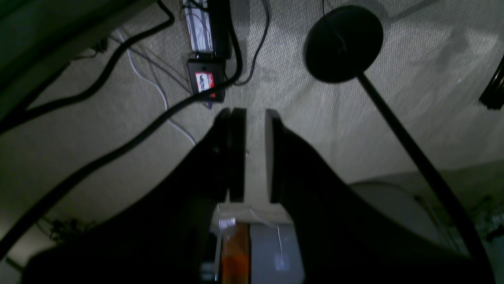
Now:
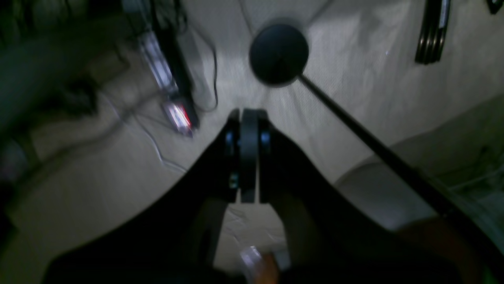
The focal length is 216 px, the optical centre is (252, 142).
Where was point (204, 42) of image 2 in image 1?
[261, 3]
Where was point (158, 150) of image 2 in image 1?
[166, 109]
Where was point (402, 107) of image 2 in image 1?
[441, 140]
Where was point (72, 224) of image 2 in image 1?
[56, 155]
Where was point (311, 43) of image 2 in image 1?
[385, 43]
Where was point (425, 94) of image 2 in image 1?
[470, 134]
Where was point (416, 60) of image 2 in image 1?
[480, 100]
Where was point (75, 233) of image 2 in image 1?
[58, 165]
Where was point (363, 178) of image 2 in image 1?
[368, 195]
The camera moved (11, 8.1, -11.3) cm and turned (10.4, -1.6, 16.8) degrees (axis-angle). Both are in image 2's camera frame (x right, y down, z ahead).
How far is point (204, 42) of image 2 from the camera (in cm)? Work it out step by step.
Same point in image 1: (261, 3)
Lens distortion: small
Corrected for the turn = (261, 3) rotated by (-10.4, 1.6, -16.8) degrees = (234, 55)
Disparity in x = 234 - 204 = 30 px
Pixels from centre = 234 - 252 = -18 px
Depth = (focal length × move right - pixels from centre × move ahead) / disparity = (216 × 11 - (-18) × (-11.3)) / 30 = (2376 - 203.4) / 30 = 2172.6 / 30 = 72.4 cm
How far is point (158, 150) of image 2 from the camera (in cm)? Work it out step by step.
Same point in image 1: (166, 109)
Lens distortion: small
Corrected for the turn = (166, 109) rotated by (-10.4, 1.6, -16.8) degrees = (173, 173)
Disparity in y = 173 - 150 = 23 px
Pixels from centre = 173 - 142 = 31 px
Depth = (focal length × move down - pixels from centre × move ahead) / disparity = (216 × 8.1 - 31 × (-11.3)) / 23 = (1749.6 - (-350.3)) / 23 = 2099.9 / 23 = 91.3 cm
